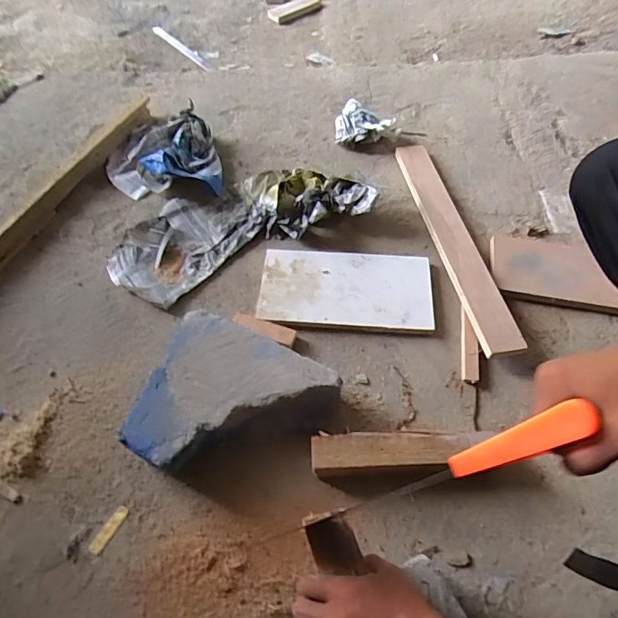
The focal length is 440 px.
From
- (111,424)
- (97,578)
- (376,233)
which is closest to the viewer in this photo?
(97,578)

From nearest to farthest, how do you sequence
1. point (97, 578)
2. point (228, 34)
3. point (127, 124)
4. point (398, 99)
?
1. point (97, 578)
2. point (127, 124)
3. point (398, 99)
4. point (228, 34)

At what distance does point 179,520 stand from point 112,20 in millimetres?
1260

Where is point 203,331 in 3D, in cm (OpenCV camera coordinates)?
(-14.3, 3.0, 58.9)

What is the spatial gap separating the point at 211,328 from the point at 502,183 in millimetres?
619

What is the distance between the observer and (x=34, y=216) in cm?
75.8

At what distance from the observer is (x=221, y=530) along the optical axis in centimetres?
53.4

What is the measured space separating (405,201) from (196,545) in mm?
646

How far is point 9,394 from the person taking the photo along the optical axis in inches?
24.69

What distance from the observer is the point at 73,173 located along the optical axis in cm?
79.9

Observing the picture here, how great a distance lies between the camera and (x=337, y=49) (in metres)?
1.13

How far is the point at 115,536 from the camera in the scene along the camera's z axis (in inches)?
20.93

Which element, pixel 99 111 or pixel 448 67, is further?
pixel 448 67

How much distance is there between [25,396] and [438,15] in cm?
138.7

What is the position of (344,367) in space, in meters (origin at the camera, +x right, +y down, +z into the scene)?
(0.052, 0.086, 0.644)

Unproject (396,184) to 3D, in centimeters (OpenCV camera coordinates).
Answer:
(16.6, -23.5, 82.8)

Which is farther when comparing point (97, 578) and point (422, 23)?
point (422, 23)

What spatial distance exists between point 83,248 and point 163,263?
152mm

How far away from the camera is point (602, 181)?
464mm

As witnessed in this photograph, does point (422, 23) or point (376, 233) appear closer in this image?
point (376, 233)

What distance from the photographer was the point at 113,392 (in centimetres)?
62.3

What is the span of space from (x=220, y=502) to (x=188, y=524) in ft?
0.14

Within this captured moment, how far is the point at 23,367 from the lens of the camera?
649 millimetres
